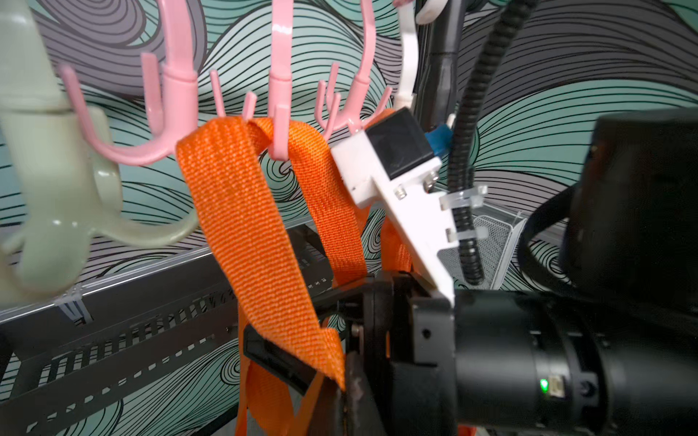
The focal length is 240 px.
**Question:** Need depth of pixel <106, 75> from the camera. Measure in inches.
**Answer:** The depth of pixel <106, 75> is 11.4 inches.

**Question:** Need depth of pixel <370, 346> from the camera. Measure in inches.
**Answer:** The depth of pixel <370, 346> is 4.3 inches.

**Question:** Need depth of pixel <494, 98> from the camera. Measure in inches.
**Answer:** The depth of pixel <494, 98> is 18.5 inches.

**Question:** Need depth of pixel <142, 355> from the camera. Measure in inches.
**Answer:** The depth of pixel <142, 355> is 10.5 inches.

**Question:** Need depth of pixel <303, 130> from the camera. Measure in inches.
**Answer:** The depth of pixel <303, 130> is 4.8 inches.

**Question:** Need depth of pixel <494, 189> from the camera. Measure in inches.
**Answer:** The depth of pixel <494, 189> is 20.1 inches.

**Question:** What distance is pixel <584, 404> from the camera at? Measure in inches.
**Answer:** Looking through the camera, pixel <584, 404> is about 3.5 inches away.

